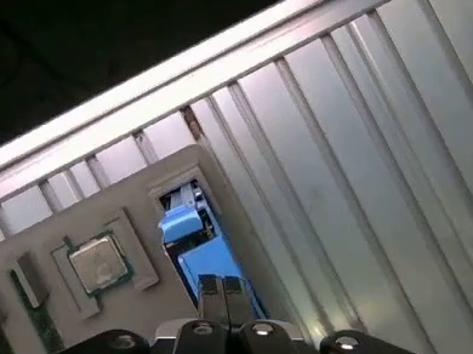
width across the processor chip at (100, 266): 3.3 cm
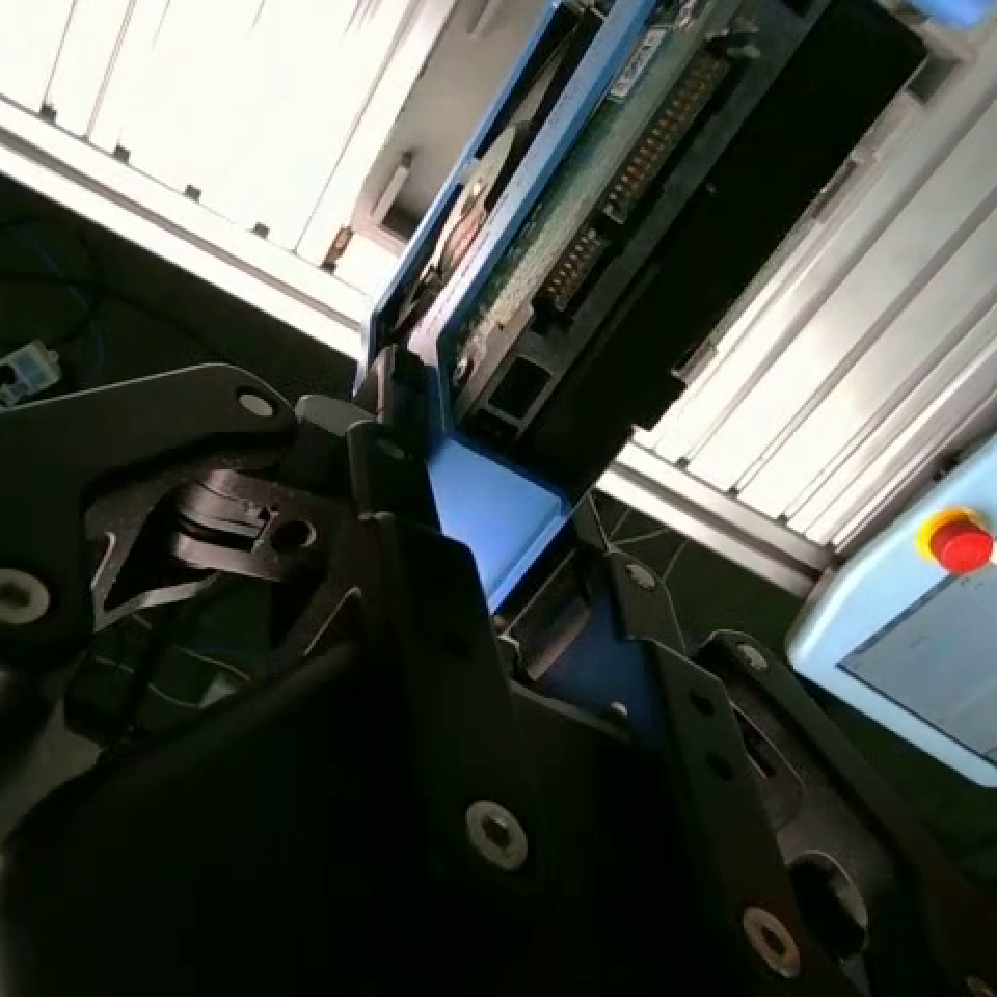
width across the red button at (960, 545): 3.1 cm
